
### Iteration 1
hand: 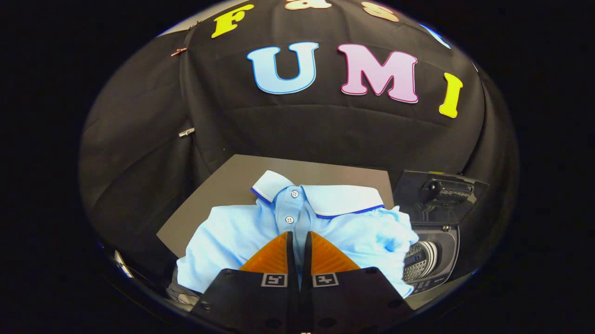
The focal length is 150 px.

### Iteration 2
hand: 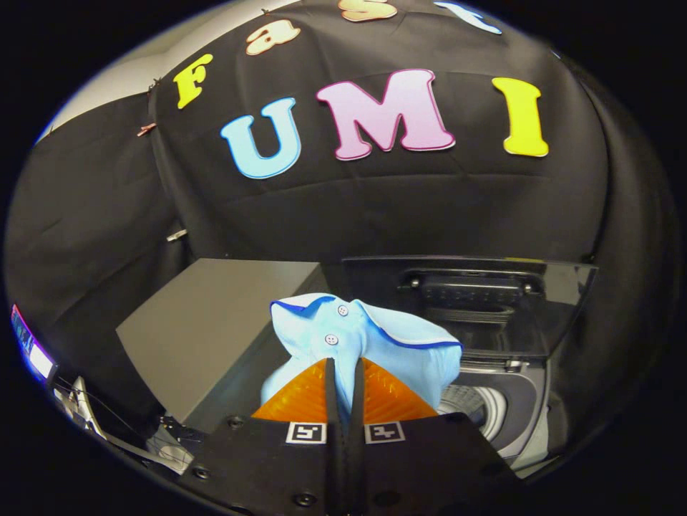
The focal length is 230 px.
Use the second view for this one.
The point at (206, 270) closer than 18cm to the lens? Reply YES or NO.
NO.

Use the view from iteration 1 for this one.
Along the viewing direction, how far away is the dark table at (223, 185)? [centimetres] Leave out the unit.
28.0

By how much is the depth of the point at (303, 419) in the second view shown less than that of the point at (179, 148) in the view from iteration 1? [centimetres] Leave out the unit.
60.2

